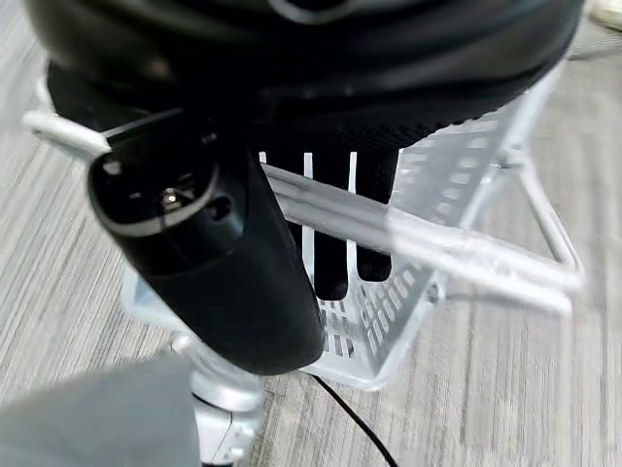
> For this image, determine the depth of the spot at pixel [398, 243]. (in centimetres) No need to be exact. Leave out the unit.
12
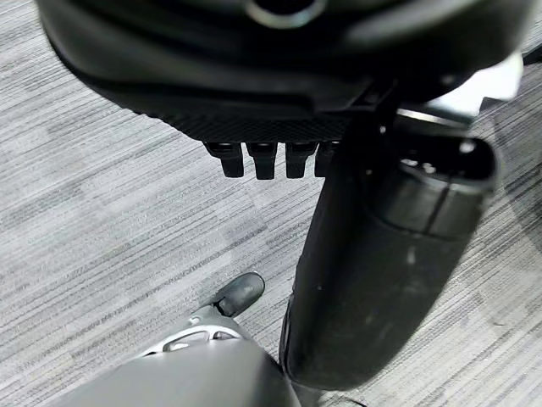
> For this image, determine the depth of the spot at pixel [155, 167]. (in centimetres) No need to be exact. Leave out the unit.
59
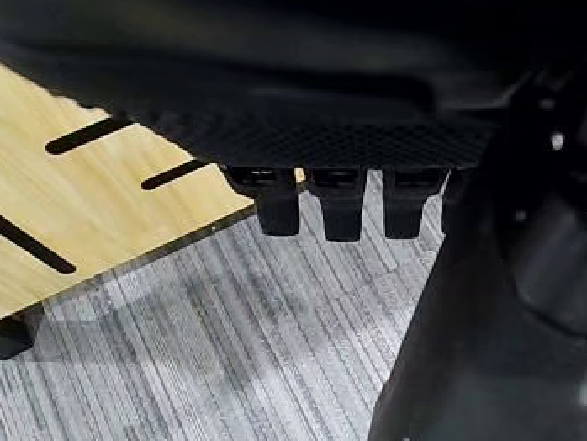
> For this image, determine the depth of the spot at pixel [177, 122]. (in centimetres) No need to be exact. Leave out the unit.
7
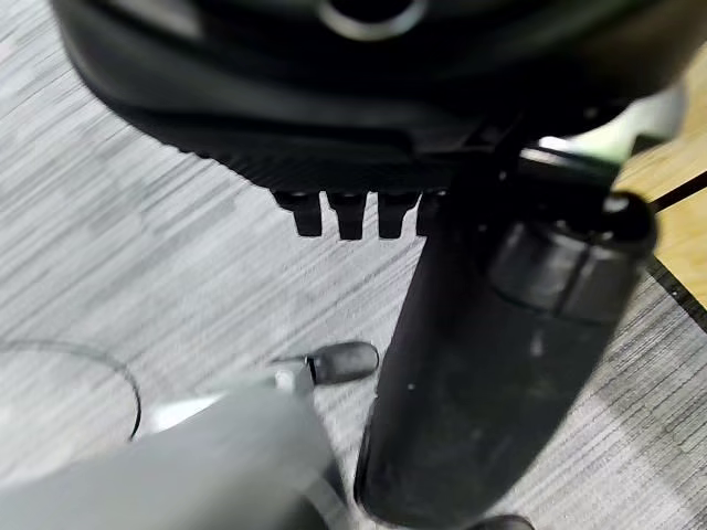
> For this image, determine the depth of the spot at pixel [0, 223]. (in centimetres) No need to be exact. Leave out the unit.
72
